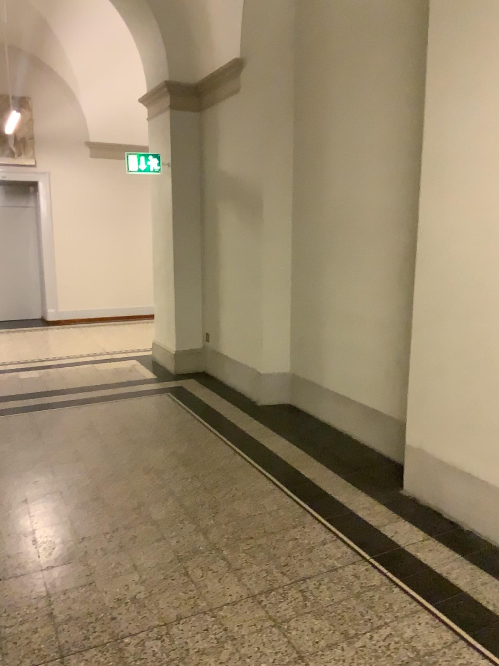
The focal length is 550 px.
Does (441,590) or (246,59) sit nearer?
(441,590)

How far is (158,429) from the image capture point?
439 centimetres

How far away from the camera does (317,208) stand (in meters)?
4.45

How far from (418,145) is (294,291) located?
1.89 metres

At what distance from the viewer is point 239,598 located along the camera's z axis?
94.1 inches

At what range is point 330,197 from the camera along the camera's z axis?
4273 millimetres

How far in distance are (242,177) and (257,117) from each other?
504mm

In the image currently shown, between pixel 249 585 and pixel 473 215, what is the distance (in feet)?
6.72

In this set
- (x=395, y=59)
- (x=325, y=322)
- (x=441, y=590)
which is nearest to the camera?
(x=441, y=590)

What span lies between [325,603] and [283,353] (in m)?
2.77

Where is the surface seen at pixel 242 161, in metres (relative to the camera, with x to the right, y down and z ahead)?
(-0.06, -1.42, 4.79)

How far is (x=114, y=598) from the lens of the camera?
7.81 feet

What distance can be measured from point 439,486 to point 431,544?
40 cm

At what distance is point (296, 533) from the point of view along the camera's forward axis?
2.89m

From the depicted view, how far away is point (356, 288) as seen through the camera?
4.07 meters

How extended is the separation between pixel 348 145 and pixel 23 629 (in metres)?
3.50

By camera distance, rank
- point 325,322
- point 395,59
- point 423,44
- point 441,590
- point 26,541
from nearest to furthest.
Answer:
point 441,590, point 26,541, point 423,44, point 395,59, point 325,322

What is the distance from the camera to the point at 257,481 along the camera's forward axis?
11.5 feet

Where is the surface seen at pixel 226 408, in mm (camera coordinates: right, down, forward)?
(-198, 733, 4898)

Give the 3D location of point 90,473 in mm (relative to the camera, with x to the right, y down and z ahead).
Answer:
(-1018, 954, 3572)

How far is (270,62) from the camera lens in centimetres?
454

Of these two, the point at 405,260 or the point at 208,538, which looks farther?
the point at 405,260

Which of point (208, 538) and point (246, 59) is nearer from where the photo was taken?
point (208, 538)
